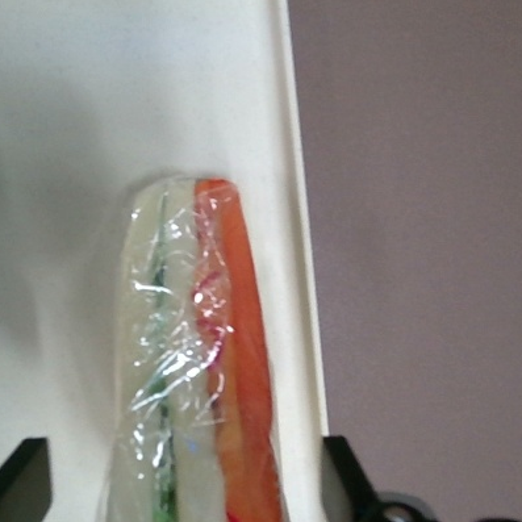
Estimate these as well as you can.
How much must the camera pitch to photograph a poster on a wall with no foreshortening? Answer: 76°.
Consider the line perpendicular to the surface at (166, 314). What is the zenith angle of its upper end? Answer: 31°.
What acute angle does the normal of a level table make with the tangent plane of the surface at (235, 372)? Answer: 57°.
